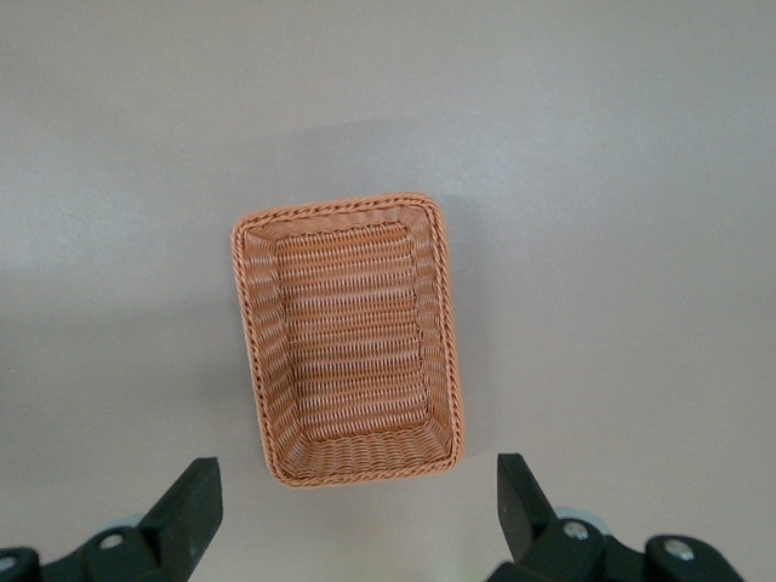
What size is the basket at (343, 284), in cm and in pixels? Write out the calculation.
True span ≈ 33.7 cm
Edge pixels: (333, 202), (368, 480)
Span in the image = √((368 − 333)² + (480 − 202)²) = 280 px
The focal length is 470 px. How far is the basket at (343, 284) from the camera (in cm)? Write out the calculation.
Depth = focal length × true span ÷ span in the image = 470 × 33.7 ÷ 280 = 56.6 cm
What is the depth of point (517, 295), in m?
0.600
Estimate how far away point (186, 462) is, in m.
0.638
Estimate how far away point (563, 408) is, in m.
0.620
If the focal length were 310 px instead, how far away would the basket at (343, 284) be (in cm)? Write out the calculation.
Depth = focal length × true span ÷ span in the image = 310 × 33.7 ÷ 280 = 37.3 cm
